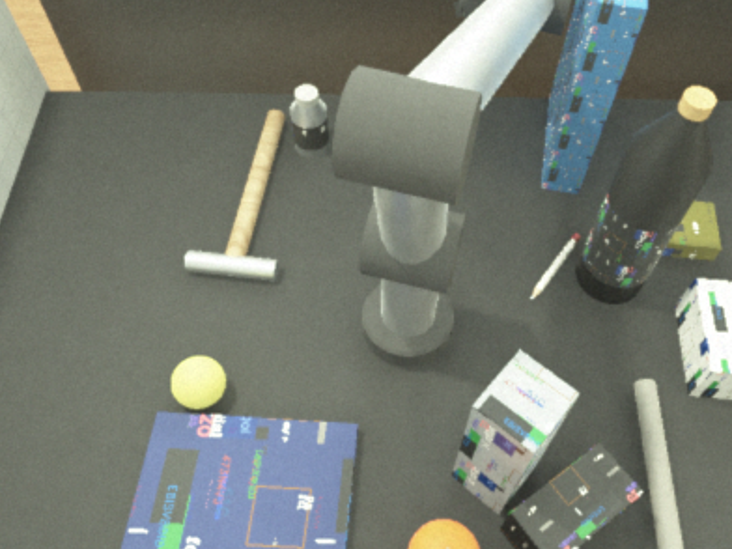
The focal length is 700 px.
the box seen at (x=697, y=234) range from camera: 89.4 cm
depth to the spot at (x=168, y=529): 71.7 cm
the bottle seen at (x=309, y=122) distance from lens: 95.1 cm
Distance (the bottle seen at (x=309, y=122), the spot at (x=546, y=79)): 49.7 cm
